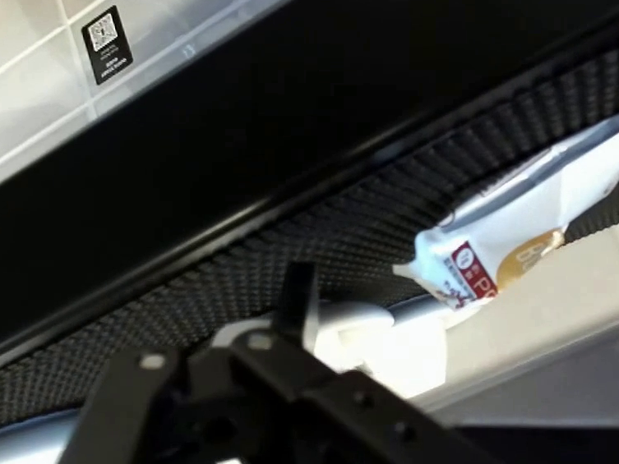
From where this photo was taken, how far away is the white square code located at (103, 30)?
~0.663 meters

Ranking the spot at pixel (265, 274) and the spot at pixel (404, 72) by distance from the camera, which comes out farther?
The spot at pixel (265, 274)

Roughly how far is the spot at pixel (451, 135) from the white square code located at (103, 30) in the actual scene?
~0.608 meters

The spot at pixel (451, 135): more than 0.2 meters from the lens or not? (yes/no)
No

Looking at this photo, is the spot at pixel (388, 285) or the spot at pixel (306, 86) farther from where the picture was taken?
The spot at pixel (388, 285)

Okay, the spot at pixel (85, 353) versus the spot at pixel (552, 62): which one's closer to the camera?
The spot at pixel (552, 62)

